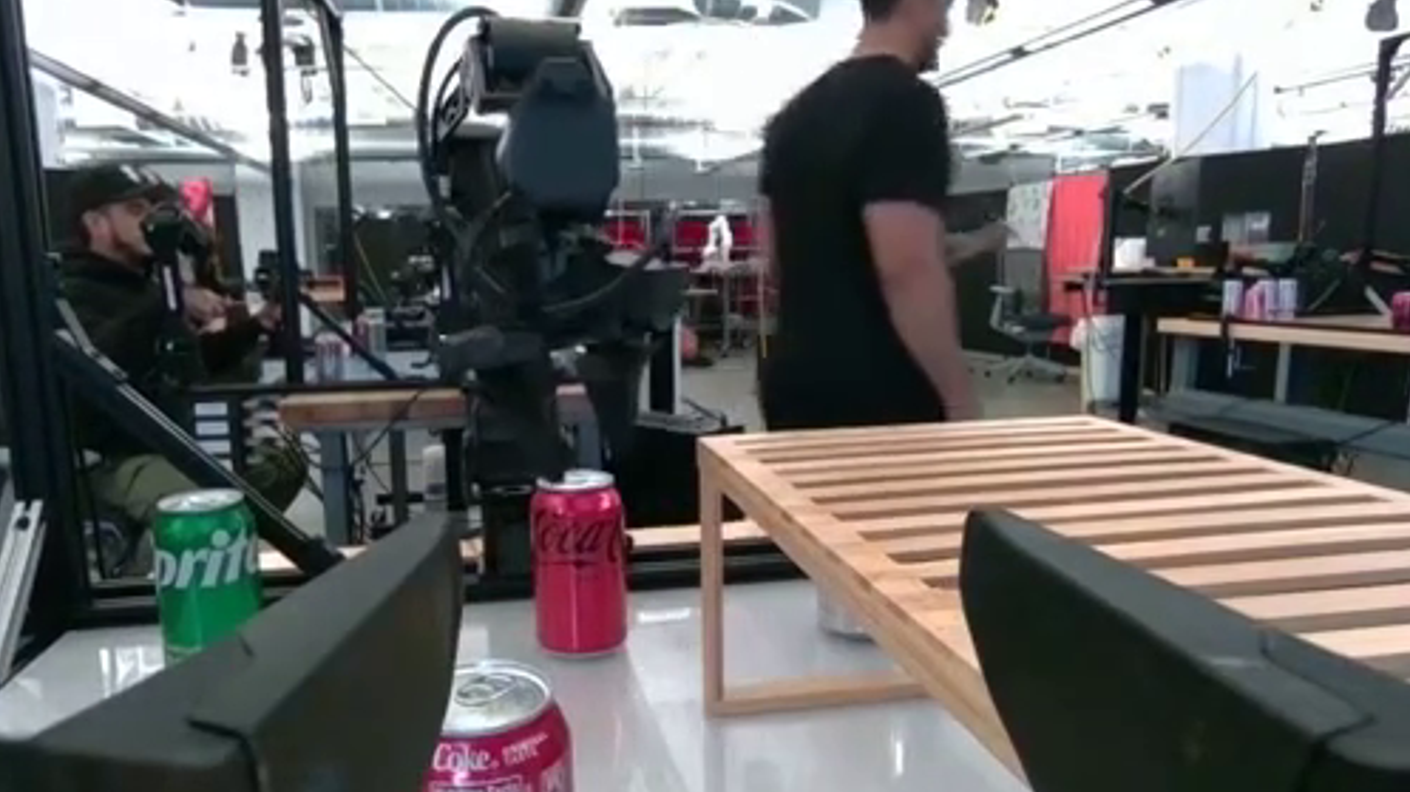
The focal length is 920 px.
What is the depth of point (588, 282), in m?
0.545
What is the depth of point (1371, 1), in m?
3.997
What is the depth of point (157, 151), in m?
4.611
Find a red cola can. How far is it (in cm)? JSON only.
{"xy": [580, 523], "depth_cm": 64.4}
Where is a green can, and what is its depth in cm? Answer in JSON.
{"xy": [208, 580], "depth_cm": 61.6}
